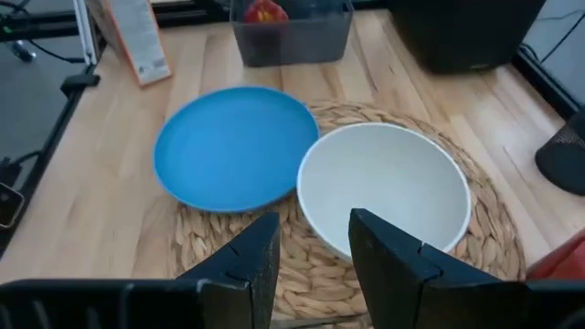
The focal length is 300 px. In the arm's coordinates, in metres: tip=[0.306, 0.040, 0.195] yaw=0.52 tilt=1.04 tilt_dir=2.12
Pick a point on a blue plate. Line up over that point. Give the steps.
Blue plate: pixel (234, 142)
Going straight down, the gripper lands at: (311, 327)
Error right in the image ≈ -0.092 m
Error up in the image ≈ 0.214 m
Image right, in the arm's axes = (cos(yaw), sin(yaw)) = (cos(0.52), sin(0.52)) = (0.868, 0.497)
Image up, in the arm's axes = (-sin(yaw), cos(yaw)) = (-0.497, 0.868)
Move = error right × image right + error up × image up = -0.092 × (0.868, 0.497) + 0.214 × (-0.497, 0.868) = (-0.186, 0.140) m
Goal = tip + move = (0.306, 0.040) + (-0.186, 0.140) = (0.120, 0.180) m
Length of the move = √((-0.186)² + 0.140²) = 0.233 m
Lined up before the move (within 0.02 m)? 0.233 ≥ 0.02, so no
